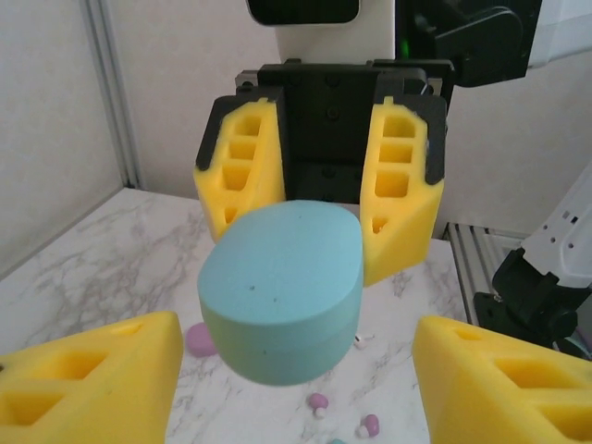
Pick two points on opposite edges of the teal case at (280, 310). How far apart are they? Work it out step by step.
Real size ≈ 5.1 cm
Edge pixels: (280, 203), (280, 385)
Size in the image = 385 − 203 = 182 px
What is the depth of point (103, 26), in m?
0.692
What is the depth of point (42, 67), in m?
0.603
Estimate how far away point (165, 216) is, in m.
0.729
